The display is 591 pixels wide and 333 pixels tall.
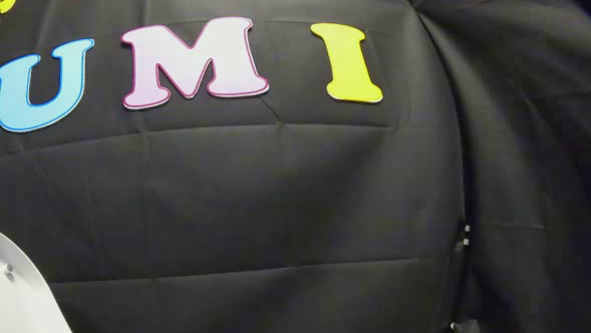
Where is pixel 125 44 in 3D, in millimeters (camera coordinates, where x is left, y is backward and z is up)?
(422, -775, 423)

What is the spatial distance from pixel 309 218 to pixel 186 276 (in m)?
0.330

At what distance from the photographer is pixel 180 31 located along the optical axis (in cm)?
81.8

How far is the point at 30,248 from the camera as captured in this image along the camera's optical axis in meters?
0.586

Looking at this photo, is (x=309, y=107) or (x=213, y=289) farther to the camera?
(x=309, y=107)

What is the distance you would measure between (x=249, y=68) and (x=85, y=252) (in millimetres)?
666

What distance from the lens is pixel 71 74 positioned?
0.720 metres

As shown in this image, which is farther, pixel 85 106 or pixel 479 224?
pixel 479 224

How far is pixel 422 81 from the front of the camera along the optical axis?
3.155 ft

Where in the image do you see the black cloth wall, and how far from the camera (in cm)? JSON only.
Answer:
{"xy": [259, 211], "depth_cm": 75.0}

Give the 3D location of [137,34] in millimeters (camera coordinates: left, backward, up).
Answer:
(393, -789, 460)

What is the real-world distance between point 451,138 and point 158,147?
0.824 meters

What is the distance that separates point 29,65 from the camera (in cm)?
69.7

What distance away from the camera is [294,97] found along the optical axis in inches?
33.03

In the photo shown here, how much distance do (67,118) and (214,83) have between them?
38.4 centimetres

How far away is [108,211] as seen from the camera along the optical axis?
66.2 centimetres

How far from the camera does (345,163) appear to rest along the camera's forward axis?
830 millimetres

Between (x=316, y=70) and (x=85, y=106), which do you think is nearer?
(x=85, y=106)
